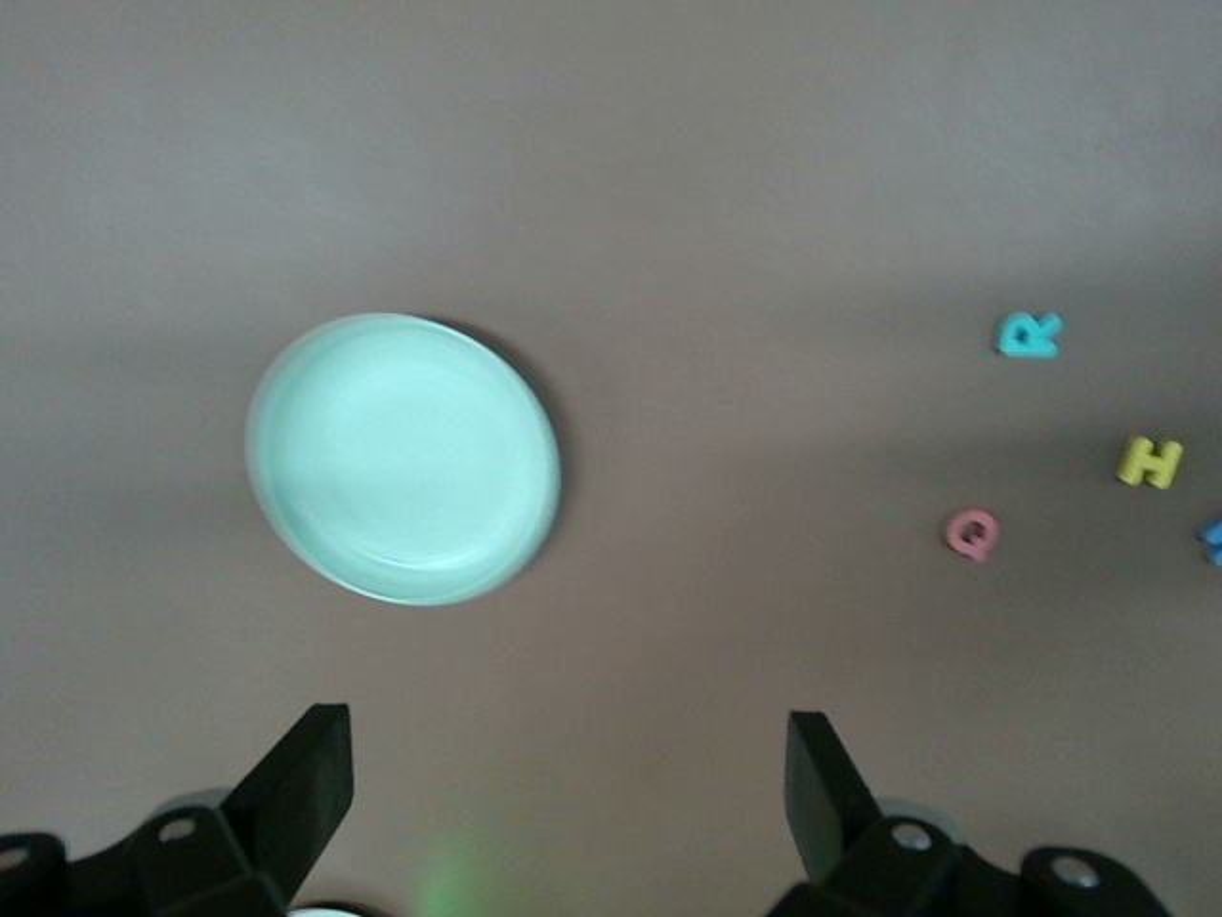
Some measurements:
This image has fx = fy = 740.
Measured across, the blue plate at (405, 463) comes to 21.2cm.
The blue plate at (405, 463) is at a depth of 50.7cm.
